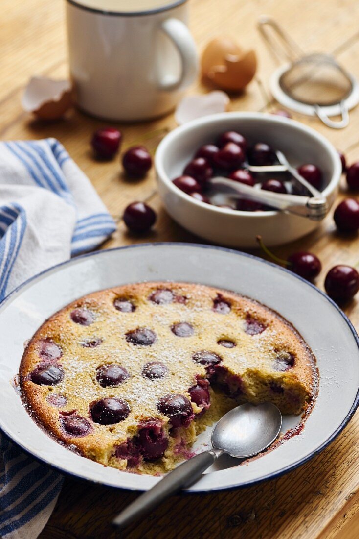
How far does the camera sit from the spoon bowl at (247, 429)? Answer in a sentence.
It's 0.586 m away.
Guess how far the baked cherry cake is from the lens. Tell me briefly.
About 0.596 m.
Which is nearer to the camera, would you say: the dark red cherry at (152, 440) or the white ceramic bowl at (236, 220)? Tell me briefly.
Looks like the dark red cherry.
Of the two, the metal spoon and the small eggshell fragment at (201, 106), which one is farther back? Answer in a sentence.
My answer is the small eggshell fragment.
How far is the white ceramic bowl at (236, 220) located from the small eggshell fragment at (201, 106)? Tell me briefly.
Roughly 0.201 m.
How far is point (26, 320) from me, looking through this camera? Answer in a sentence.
It's 0.631 m away.
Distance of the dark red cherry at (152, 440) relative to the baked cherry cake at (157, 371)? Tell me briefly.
Around 0.043 m.
